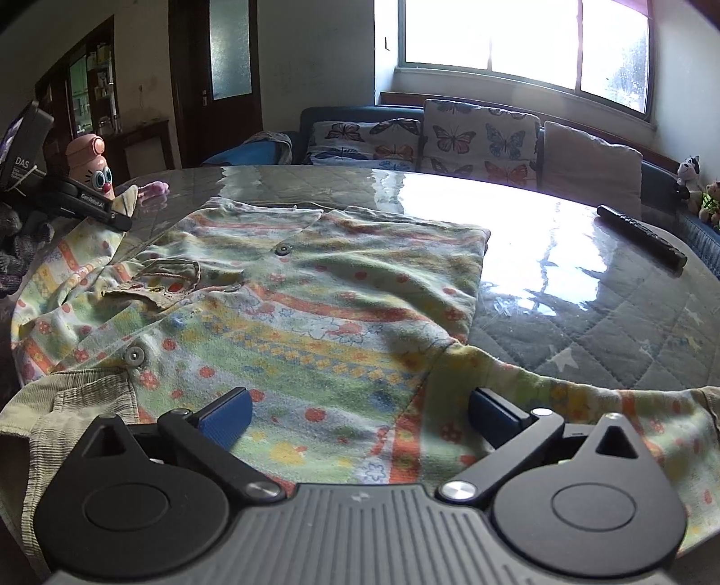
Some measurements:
Say the depth of the grey quilted table near (608,333). (Unit: mm)
=> 191
In this picture, how far from the camera is the spot at pixel (489,283)? (Unit: mm)
=> 239
Find the distance between the black remote near (641,236) and the camera. (Unit: mm)
=> 326
how far the grey quilted table near (608,333) from the spot at pixel (192,271)
(Unit: mm)
=> 325
quick check: the spot at pixel (283,179) or the spot at pixel (496,370) closer to cam?
=> spot at pixel (496,370)
